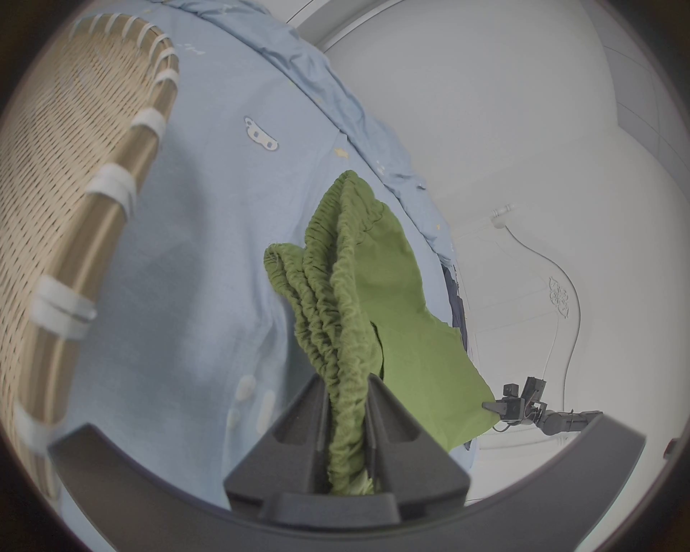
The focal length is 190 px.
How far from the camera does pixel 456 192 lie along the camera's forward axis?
56.50 inches

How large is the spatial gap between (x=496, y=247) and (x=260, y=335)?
1.36 metres

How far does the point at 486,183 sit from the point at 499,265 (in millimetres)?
822

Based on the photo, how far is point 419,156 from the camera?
1.30 meters

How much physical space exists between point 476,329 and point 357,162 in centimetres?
102.1

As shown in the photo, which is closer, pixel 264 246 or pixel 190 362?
pixel 190 362

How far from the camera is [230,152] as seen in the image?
0.13 metres

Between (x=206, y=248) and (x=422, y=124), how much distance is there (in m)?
1.63

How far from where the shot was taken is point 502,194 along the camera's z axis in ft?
3.59

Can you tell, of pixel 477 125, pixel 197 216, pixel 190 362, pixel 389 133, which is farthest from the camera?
pixel 477 125

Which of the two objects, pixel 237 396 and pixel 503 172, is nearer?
pixel 237 396

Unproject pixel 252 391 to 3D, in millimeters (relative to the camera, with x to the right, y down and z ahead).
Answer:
(-54, 68, 92)

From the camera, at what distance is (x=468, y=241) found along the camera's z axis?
114.4cm

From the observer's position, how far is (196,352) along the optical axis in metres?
0.08

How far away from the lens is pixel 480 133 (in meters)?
1.03

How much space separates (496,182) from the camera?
1.17 metres

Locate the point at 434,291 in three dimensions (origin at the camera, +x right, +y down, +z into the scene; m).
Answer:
(0.268, 0.046, 0.524)

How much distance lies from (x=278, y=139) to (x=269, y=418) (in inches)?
10.74

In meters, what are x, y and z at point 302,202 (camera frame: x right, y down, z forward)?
(-0.044, -0.078, 0.187)

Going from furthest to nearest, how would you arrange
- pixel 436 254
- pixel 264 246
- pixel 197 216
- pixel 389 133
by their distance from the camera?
pixel 436 254
pixel 389 133
pixel 264 246
pixel 197 216

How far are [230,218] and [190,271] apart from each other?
49 mm

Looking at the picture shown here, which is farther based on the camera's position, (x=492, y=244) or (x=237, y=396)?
(x=492, y=244)

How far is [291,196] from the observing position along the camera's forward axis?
174 mm
